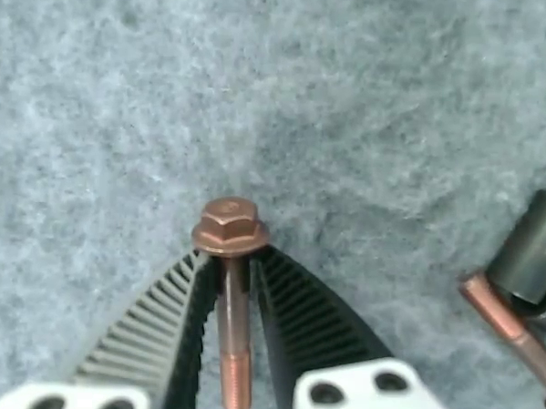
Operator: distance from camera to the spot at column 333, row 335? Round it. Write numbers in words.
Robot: Nine centimetres
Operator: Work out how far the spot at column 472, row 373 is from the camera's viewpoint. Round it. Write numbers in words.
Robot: Fourteen centimetres
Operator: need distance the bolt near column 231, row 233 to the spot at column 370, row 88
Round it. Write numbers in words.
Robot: Six centimetres
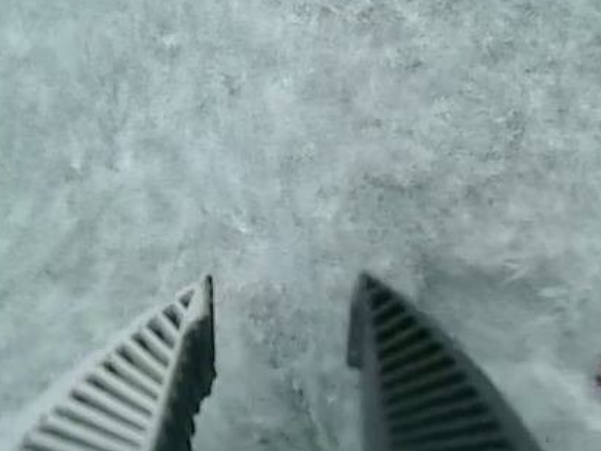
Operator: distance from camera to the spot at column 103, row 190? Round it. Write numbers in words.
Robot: Seventeen centimetres
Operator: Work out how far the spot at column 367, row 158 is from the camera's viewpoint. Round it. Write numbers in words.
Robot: Eighteen centimetres
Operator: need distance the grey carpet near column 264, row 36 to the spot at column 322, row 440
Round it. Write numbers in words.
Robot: Eleven centimetres
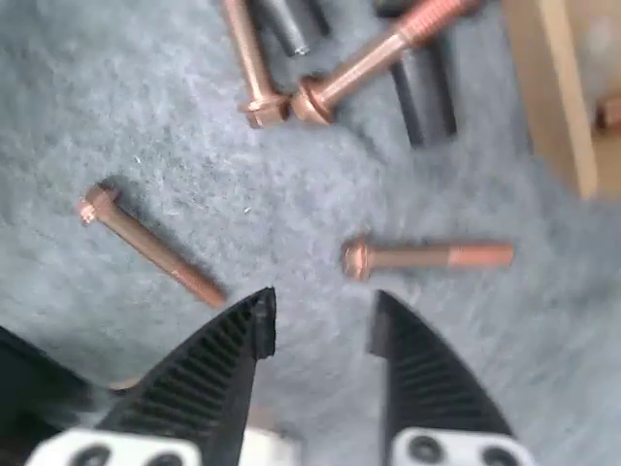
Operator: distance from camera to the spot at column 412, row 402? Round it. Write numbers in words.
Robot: Nine centimetres
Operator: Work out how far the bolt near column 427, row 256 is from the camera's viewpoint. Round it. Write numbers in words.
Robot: Twenty centimetres
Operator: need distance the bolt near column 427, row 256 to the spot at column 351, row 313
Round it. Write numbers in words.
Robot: Five centimetres
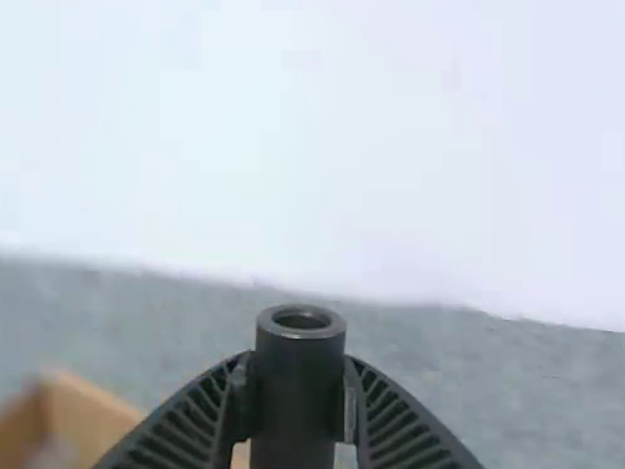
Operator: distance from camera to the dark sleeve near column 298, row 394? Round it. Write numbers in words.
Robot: Eleven centimetres
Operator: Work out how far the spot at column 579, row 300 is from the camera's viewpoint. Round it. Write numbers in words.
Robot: Thirty-five centimetres
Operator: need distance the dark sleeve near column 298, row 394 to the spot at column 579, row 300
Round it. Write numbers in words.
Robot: Twenty-nine centimetres
